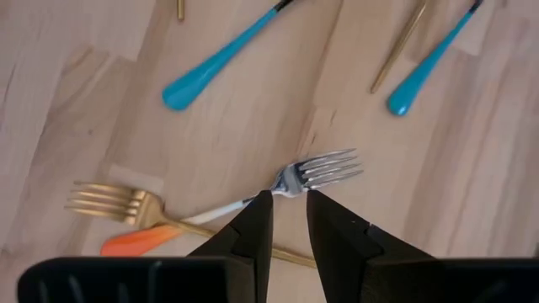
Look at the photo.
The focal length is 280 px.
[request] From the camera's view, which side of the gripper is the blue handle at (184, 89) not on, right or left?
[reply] right
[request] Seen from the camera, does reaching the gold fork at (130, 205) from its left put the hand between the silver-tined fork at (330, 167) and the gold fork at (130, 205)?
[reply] no
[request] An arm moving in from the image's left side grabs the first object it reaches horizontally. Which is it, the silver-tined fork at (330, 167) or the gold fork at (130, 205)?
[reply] the gold fork
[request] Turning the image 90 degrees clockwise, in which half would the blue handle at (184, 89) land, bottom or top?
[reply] top
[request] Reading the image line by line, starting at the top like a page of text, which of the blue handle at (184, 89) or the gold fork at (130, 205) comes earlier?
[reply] the blue handle
